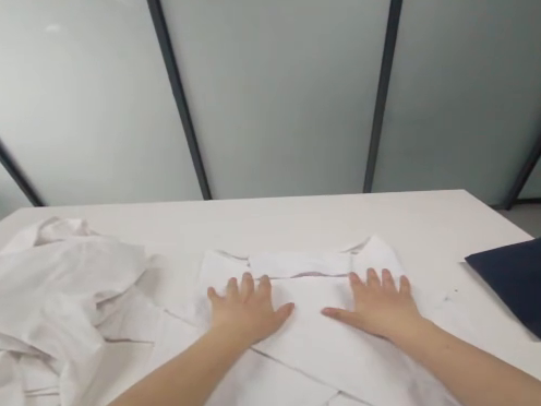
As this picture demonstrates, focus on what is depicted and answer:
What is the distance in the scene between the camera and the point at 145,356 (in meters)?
0.416

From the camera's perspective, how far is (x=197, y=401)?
30.6 centimetres

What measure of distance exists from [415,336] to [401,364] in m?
0.059

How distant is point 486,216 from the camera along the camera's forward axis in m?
0.763

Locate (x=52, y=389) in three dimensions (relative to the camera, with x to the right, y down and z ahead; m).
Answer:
(-0.251, 0.279, 0.356)

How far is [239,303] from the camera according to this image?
1.473ft

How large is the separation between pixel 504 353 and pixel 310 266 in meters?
0.344

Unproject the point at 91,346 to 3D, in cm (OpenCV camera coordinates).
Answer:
(-21.9, 22.9, 39.2)

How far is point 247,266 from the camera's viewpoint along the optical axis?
61.4 centimetres

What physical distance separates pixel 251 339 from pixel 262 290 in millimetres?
110

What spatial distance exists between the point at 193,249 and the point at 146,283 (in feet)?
0.422

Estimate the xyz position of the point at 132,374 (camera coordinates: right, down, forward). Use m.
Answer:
(-0.173, 0.279, 0.385)

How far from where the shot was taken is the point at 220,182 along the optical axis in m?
2.211

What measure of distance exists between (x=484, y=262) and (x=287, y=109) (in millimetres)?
1585

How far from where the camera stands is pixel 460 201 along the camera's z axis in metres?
0.847

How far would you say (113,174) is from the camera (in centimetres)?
214.1

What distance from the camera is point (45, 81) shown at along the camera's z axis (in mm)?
1863
